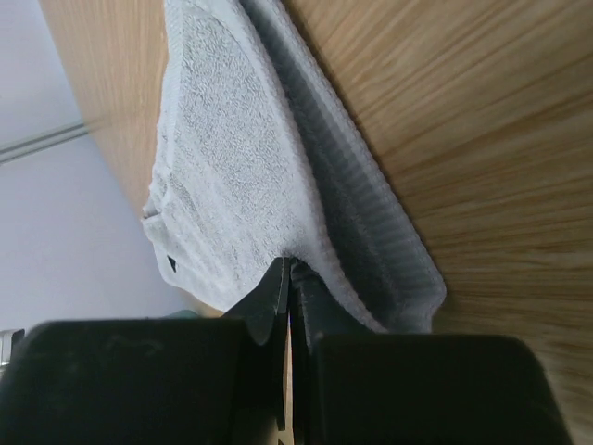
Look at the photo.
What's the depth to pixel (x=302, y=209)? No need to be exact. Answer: 11 centimeters.
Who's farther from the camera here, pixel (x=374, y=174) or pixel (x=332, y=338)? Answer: Pixel (x=374, y=174).
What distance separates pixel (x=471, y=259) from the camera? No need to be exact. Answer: 8 centimeters.
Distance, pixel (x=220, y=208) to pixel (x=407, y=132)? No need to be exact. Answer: 13 centimeters.
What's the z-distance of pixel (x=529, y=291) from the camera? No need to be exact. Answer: 7 centimeters.
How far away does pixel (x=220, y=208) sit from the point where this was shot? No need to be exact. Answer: 18 centimeters.
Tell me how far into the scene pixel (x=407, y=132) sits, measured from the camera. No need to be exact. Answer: 7 centimeters.
